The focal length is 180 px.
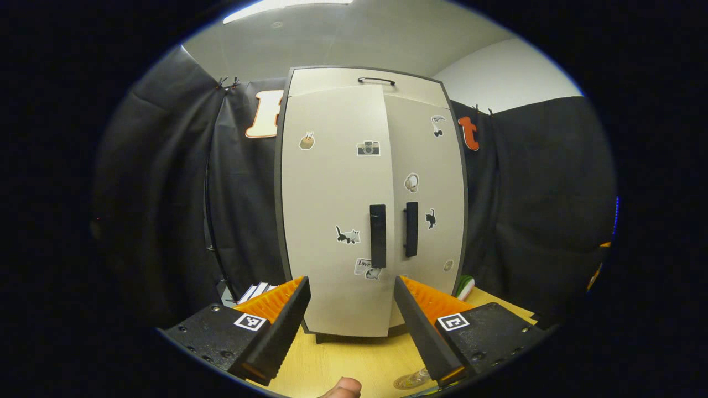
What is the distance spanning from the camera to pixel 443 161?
1.368ft

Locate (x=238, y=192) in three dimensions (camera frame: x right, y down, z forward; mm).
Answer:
(-490, -48, 639)

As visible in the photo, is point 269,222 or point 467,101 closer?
point 269,222

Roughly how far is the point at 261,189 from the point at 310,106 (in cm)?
45.5

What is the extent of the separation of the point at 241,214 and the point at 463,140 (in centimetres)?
118.0

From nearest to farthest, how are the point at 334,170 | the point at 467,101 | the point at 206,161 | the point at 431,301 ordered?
the point at 431,301
the point at 334,170
the point at 206,161
the point at 467,101

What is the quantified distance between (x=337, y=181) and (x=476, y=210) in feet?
2.82

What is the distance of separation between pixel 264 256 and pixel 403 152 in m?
0.70

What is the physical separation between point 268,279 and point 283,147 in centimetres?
66.6

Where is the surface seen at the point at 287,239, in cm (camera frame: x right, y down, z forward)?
(-14.9, 9.5, 37.3)

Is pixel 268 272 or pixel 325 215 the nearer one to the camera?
pixel 325 215

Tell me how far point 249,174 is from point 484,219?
1237mm

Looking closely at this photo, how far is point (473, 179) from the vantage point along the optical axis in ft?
2.64

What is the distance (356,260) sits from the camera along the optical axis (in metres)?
0.36

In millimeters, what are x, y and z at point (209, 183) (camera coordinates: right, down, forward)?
(-622, -92, 579)

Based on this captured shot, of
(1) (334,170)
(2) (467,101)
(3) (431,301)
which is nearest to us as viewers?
(3) (431,301)

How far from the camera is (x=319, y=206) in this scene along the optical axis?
14.62 inches

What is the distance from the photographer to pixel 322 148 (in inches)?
14.31

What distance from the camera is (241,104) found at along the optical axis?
611mm

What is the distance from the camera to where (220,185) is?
606mm

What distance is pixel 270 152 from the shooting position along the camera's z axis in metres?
0.66

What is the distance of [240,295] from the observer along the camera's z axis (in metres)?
0.61

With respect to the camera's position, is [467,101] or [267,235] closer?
[267,235]
